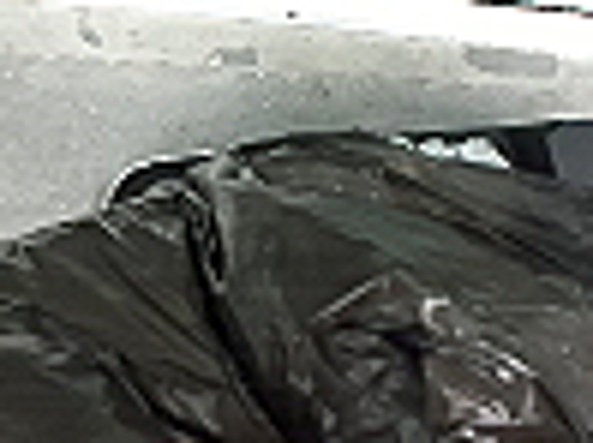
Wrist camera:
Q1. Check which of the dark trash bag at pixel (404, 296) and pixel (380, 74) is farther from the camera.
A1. Pixel (380, 74) is further.

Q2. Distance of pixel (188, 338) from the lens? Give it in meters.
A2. Estimated at 0.139 meters.

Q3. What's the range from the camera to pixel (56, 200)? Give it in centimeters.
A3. Approximately 68.9 centimeters.

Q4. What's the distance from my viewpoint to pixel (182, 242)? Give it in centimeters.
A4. 16.1 centimeters or so.

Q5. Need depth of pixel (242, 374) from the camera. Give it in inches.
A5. About 5.2 inches from the camera.

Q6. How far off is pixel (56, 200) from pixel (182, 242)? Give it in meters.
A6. Around 0.597 meters, point to point.

